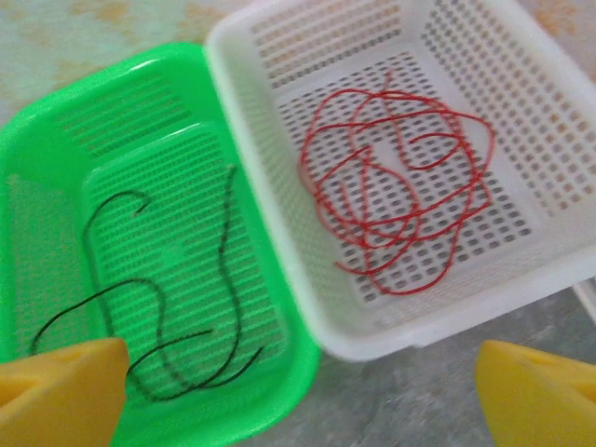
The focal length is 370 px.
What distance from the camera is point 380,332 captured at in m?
0.244

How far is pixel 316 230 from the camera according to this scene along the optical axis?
0.346 meters

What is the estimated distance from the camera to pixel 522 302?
0.232 m

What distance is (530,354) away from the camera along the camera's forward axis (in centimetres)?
8.2

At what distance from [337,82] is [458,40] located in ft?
0.448

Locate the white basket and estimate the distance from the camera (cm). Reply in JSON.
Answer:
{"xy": [521, 83], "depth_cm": 31.6}

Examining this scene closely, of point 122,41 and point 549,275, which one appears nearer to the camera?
point 549,275

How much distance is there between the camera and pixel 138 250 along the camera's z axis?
1.331ft

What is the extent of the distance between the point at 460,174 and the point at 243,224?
23.1 cm

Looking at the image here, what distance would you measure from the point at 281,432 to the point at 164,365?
130mm

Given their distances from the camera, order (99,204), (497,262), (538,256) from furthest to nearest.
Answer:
1. (99,204)
2. (497,262)
3. (538,256)

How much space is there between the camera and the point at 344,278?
347mm

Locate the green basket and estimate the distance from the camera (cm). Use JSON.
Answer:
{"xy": [93, 89], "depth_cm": 38.2}

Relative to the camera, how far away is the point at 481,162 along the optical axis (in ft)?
1.210

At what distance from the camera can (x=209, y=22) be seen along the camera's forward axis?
0.379 metres

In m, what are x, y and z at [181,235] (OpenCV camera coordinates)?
(-0.134, 0.016, 0.403)

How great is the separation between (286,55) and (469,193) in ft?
0.812

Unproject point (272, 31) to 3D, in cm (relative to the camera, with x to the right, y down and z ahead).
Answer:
(-3.1, -20.0, 38.2)

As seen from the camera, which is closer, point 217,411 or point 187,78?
point 217,411
